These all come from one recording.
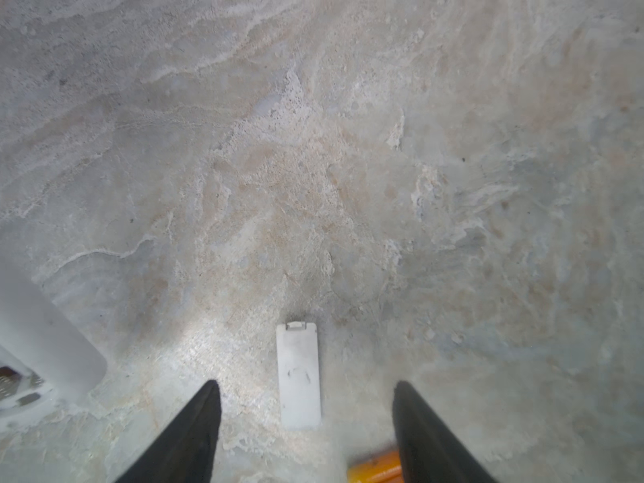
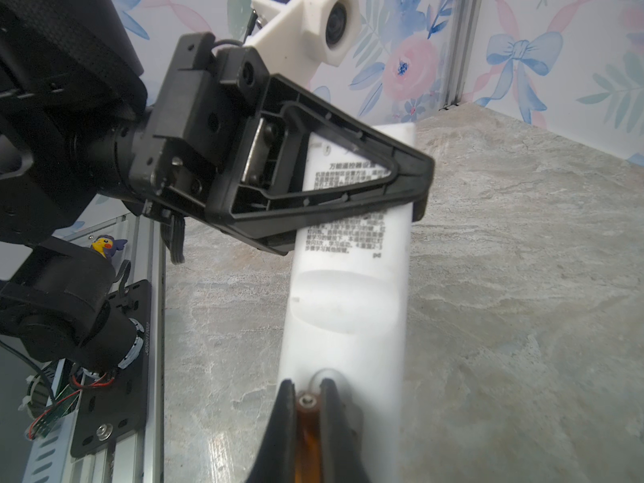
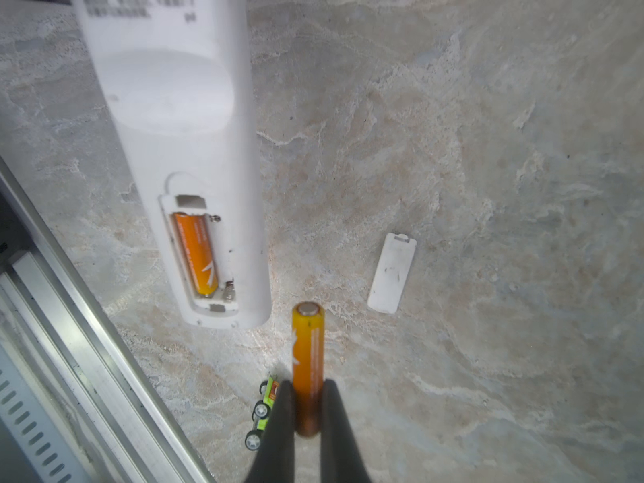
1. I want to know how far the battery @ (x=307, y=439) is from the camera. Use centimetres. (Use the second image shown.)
I'd estimate 7.9 centimetres.
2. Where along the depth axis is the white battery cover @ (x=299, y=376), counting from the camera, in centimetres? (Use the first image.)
16.3 centimetres from the camera.
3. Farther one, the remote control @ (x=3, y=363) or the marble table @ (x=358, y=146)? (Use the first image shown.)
Probably the marble table.
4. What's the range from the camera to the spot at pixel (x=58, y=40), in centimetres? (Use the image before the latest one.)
10.5 centimetres from the camera.
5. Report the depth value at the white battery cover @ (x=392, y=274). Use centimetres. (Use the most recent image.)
About 22.2 centimetres.
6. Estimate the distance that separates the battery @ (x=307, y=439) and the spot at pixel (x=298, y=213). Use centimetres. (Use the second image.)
I'd say 7.1 centimetres.
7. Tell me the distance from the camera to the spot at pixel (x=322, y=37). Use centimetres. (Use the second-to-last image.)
Depth: 14.5 centimetres.
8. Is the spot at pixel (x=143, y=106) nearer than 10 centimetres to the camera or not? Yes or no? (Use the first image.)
No.
